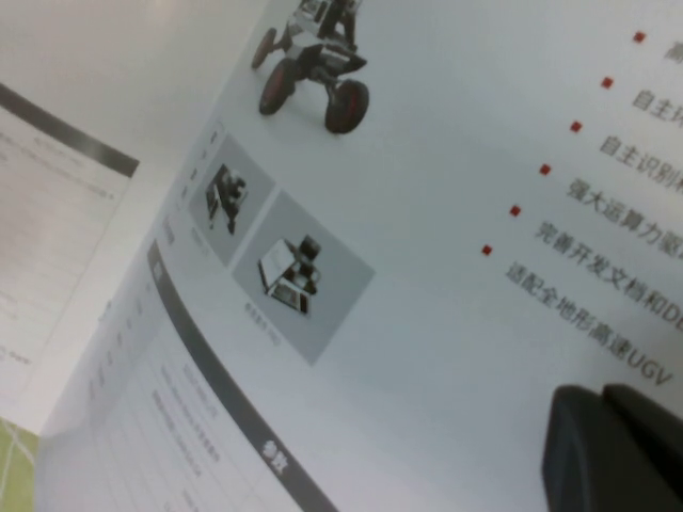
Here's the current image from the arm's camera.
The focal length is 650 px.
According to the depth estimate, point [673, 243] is twelve centimetres from the camera.
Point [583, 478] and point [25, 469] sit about twenty-six centimetres from each other.
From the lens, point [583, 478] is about nine centimetres away.
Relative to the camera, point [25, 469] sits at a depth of twenty-eight centimetres.
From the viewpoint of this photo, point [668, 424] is ten centimetres away.
